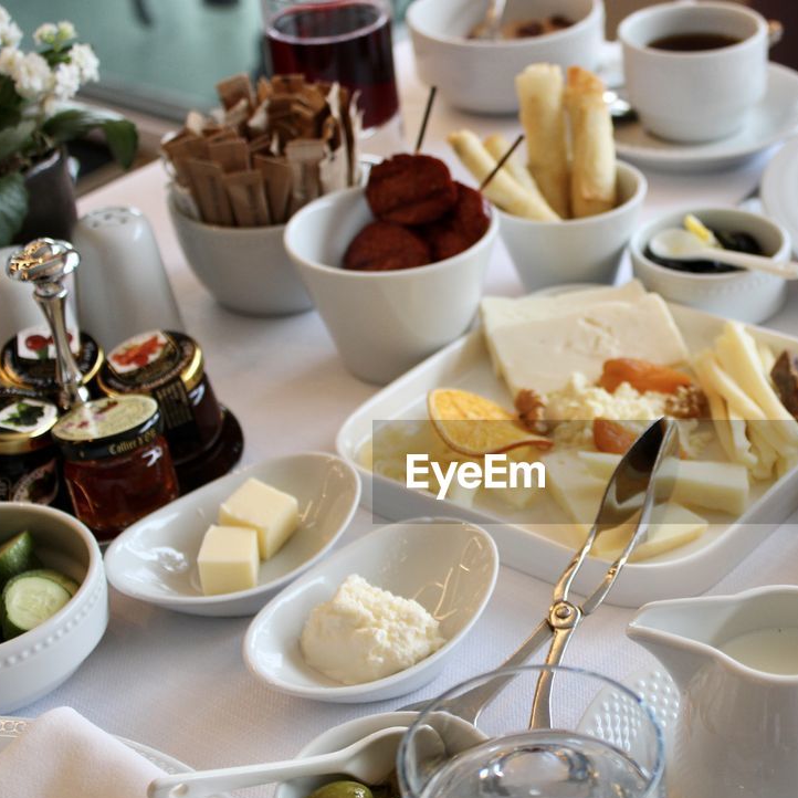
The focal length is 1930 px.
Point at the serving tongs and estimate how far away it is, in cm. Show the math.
Position in the image: (564, 611)
Edges: (473, 722), (674, 424)
Size in pixels = sqrt((674 - 473)^2 + (722 - 424)^2) = 359 px
Actual size ≈ 15.1 cm
Depth = focal length * actual size / size in pixels = 1930 * 15.1 / 359 = 81.2 cm
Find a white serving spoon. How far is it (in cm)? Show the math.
Position in the image: (343, 760)
Edges: (148, 795), (439, 741)
Size in pixels = sqrt((439 - 148)^2 + (795 - 741)^2) = 296 px
Actual size ≈ 10.2 cm
Depth = focal length * actual size / size in pixels = 1930 * 10.2 / 296 = 66.5 cm
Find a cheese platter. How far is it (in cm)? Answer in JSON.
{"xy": [574, 444], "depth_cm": 87.5}
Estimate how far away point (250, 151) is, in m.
0.985
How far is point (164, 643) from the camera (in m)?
0.798
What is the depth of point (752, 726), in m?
0.638
